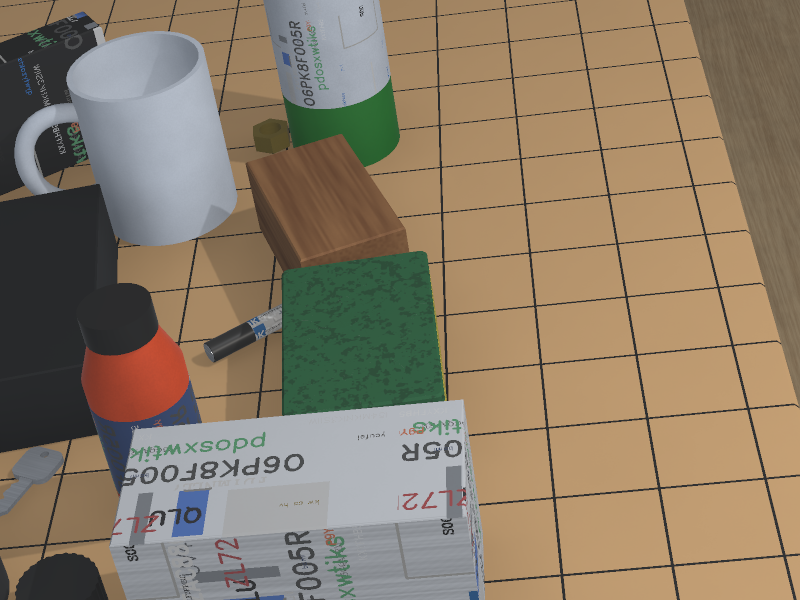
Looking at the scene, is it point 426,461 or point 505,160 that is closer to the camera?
point 426,461

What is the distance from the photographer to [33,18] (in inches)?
43.38

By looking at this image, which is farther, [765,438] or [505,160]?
[505,160]

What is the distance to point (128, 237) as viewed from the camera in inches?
34.34

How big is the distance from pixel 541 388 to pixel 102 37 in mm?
342

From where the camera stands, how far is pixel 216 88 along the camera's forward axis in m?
0.994

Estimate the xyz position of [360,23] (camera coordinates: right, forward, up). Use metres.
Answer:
(-0.020, 0.856, 0.143)

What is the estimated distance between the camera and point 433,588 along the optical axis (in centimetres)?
60.1

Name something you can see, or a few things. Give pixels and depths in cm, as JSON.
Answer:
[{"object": "block", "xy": [322, 206], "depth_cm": 80.1}, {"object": "sponge", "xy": [360, 335], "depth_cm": 72.1}]

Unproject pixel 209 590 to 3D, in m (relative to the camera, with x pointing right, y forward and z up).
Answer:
(-0.069, 0.603, -0.106)

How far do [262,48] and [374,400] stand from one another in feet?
1.316

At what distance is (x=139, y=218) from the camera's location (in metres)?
0.860

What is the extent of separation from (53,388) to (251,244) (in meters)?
0.161

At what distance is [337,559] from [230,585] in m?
0.042

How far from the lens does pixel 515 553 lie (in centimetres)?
66.2

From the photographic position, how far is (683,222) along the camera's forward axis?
2.702ft

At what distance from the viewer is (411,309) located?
0.731 metres

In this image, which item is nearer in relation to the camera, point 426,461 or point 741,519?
point 426,461
